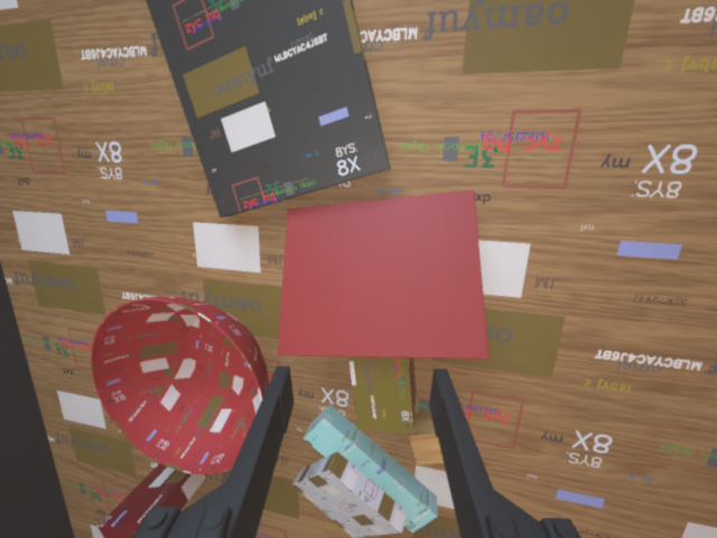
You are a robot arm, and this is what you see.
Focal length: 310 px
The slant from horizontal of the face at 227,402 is 49 degrees.
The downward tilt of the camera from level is 71 degrees.
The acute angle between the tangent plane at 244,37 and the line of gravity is 90 degrees.
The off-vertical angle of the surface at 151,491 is 0 degrees.
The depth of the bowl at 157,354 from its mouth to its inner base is 60 mm.
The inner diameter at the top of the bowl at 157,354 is 147 mm.
